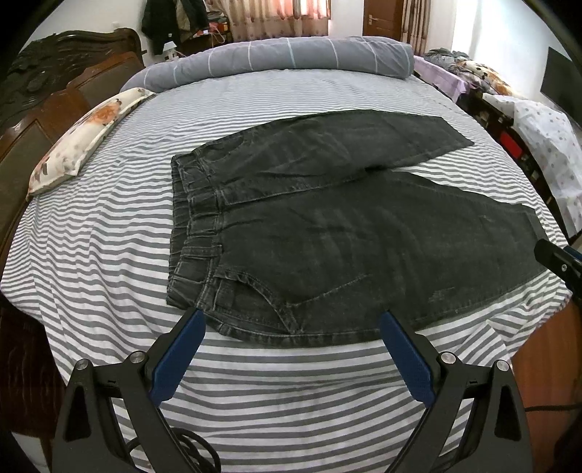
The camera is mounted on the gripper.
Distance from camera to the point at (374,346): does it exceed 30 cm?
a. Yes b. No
b

